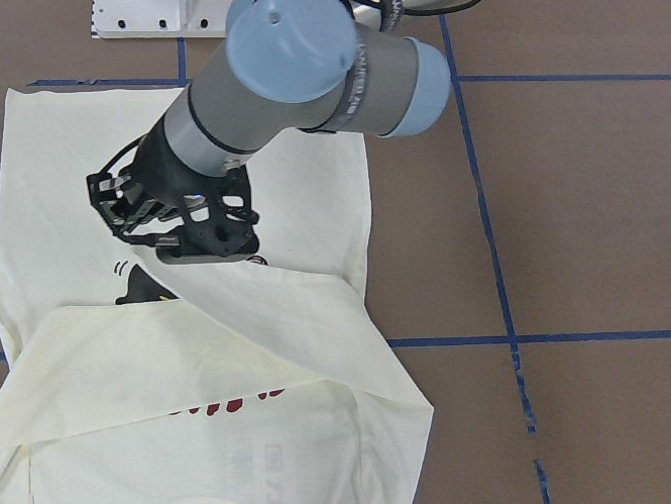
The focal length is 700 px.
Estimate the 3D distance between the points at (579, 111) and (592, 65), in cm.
9.6
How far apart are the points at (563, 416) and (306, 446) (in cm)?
30.8
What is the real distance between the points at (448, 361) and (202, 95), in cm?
50.5
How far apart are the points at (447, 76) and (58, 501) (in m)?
0.578
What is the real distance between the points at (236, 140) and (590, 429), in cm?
59.0
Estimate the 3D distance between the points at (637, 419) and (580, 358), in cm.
9.1
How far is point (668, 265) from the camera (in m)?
0.918
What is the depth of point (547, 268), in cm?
90.2
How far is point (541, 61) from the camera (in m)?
1.052
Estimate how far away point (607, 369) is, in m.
0.847
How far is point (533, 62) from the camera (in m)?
1.046
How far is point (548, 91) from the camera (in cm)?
102.0
